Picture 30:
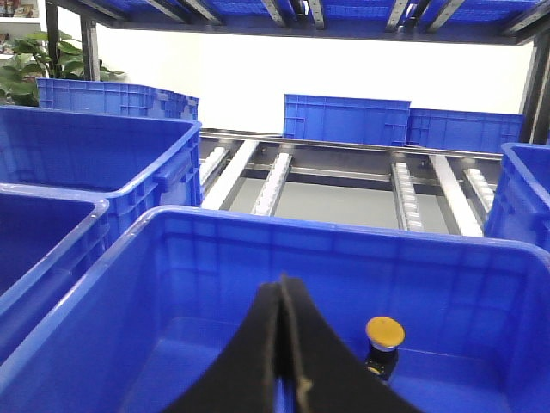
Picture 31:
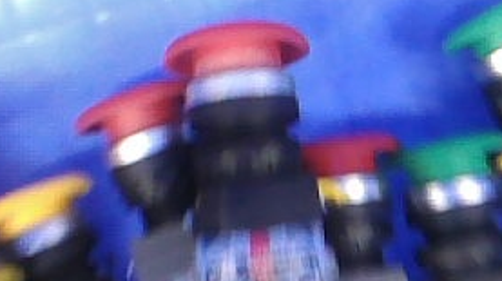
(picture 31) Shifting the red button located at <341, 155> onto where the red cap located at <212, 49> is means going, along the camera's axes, 32 mm to the left, 23 mm up and 23 mm back.
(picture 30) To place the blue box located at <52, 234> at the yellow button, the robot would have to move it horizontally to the right in the image.
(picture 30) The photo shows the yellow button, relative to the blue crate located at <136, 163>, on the right.
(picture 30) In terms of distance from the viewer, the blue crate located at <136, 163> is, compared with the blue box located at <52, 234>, farther.
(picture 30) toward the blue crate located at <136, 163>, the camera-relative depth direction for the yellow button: farther
